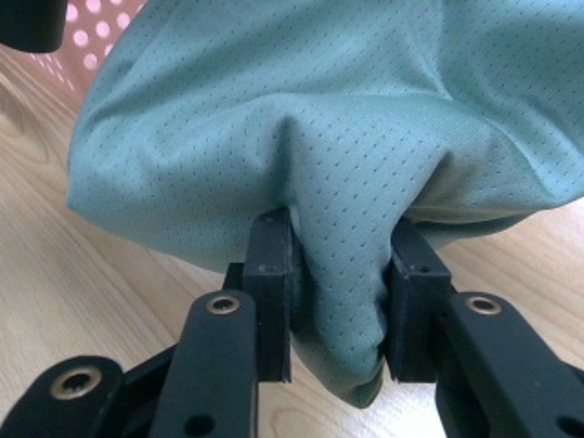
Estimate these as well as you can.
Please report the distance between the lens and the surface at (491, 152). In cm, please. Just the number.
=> 8.8
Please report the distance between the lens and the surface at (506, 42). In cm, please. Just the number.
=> 8.7
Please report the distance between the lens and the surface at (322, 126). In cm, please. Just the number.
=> 8.2
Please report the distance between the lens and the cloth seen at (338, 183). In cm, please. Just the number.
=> 8.1
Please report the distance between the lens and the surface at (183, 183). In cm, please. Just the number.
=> 9.3
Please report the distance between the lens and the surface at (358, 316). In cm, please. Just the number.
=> 7.8
